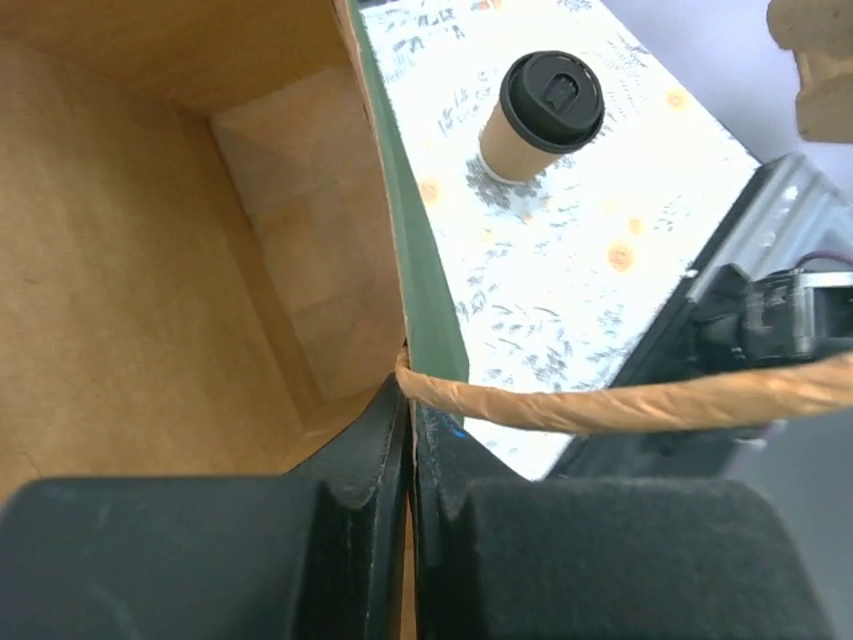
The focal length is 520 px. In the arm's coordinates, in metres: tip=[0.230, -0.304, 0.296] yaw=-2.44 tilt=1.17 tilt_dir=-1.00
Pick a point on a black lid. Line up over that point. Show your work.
Black lid: pixel (552, 100)
Spot straight below the gripper: (313, 438)
Gap right in the image ≈ 0.157 m
Gap up in the image ≈ 0.254 m
Image right, in the arm's axes = (cos(yaw), sin(yaw)) = (cos(-2.44), sin(-2.44)) = (-0.764, -0.645)
Image up, in the arm's axes = (-sin(yaw), cos(yaw)) = (0.645, -0.764)
Move = gap right × image right + gap up × image up = 0.157 × (-0.764, -0.645) + 0.254 × (0.645, -0.764) = (0.044, -0.295) m
New position = tip + move = (0.230, -0.304) + (0.044, -0.295) = (0.274, -0.599) m
Length of the move = √(0.044² + (-0.295)²) = 0.298 m
Lined up before the move (within 0.02 m)? 0.298 ≥ 0.02, so no
